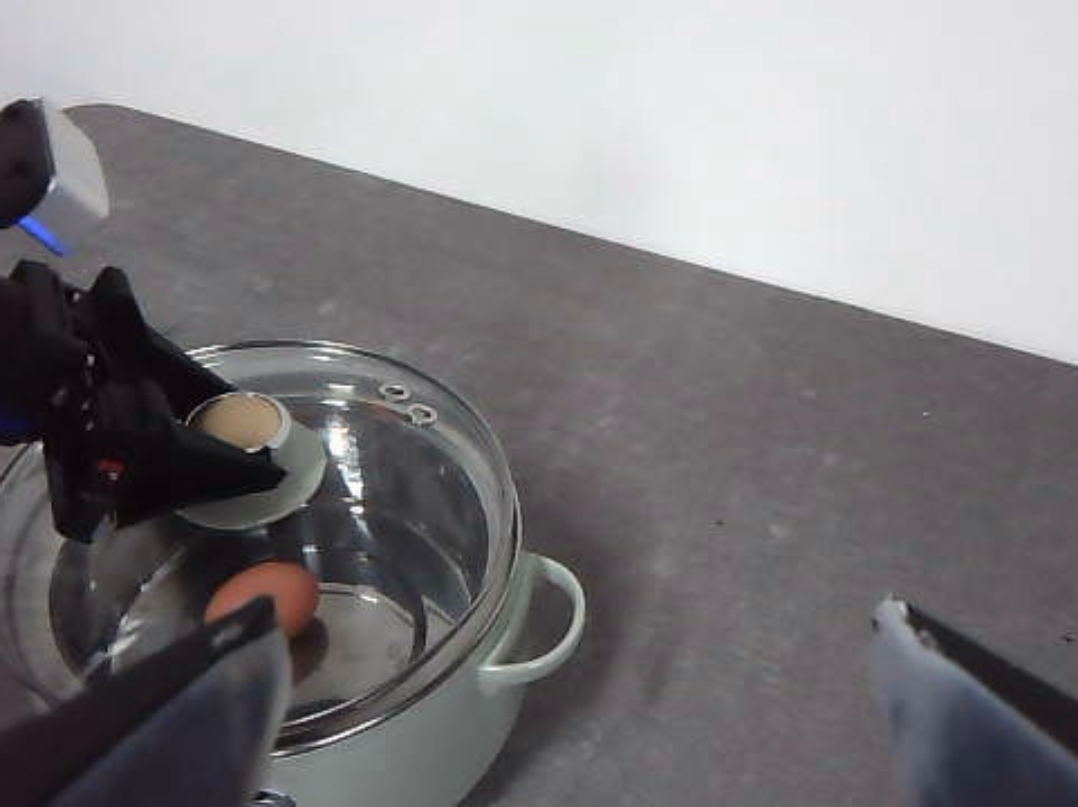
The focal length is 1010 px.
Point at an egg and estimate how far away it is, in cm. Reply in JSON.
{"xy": [292, 588], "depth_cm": 52.8}
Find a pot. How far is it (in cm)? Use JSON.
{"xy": [409, 671], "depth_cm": 43.5}
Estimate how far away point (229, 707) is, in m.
0.110
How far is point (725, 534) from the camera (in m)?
0.680
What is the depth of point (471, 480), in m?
0.523
